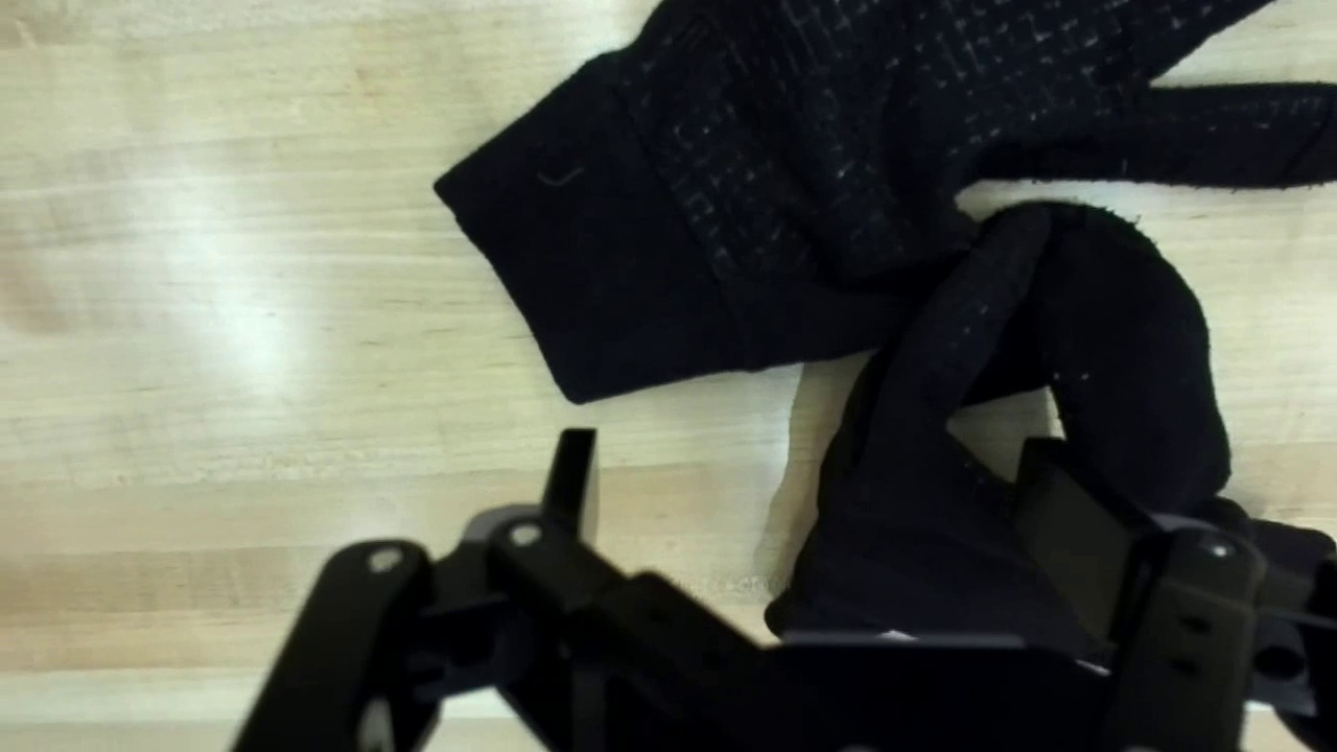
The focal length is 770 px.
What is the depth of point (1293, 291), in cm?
20.3
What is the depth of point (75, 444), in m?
0.246
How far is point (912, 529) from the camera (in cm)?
17.3
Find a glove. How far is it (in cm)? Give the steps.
Position in the image: (712, 220)
Endpoints: (464, 229), (1274, 84)
Apparent span = √((1274 - 464)² + (229 - 84)²) = 823 px
Actual span ≈ 18.8 cm
Depth = focal length × actual span / apparent span = 770 × 18.8 / 823 = 17.6 cm
